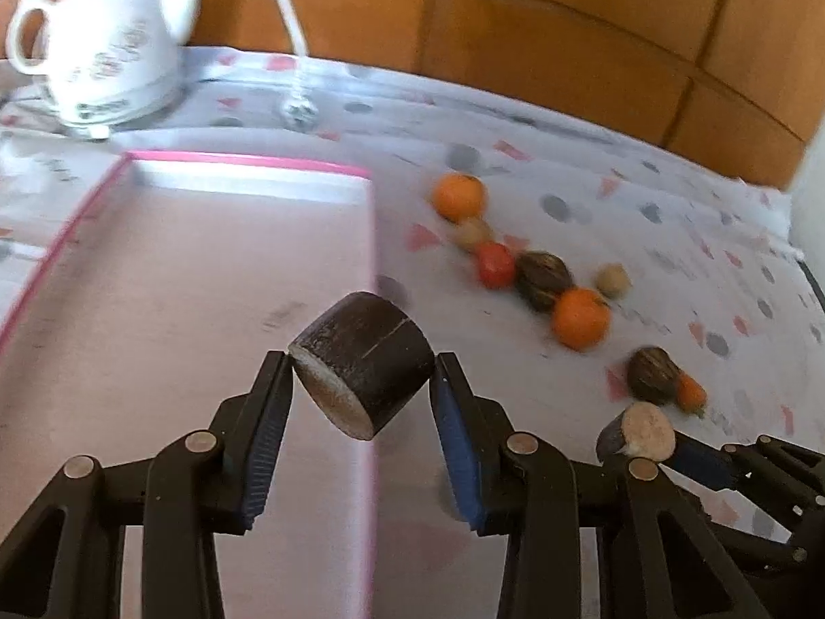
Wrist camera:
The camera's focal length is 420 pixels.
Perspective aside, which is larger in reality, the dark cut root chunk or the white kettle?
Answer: The white kettle
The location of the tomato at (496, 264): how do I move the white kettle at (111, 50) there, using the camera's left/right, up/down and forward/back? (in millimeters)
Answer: 309 mm to the right; 189 mm down; 43 mm back
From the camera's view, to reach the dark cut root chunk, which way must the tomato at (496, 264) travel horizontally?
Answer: Left
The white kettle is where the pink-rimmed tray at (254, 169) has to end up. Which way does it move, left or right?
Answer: Left
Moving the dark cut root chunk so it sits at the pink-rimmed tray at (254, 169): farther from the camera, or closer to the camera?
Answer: Farther
